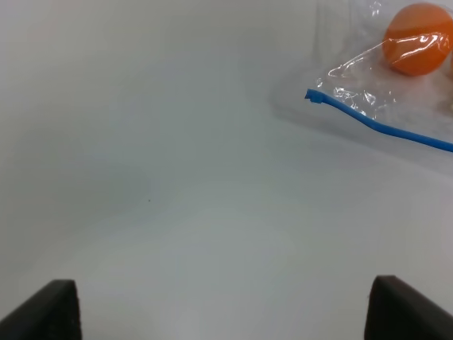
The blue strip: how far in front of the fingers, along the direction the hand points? 282 mm.
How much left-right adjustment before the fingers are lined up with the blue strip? For the blue strip: 136 mm to the right.
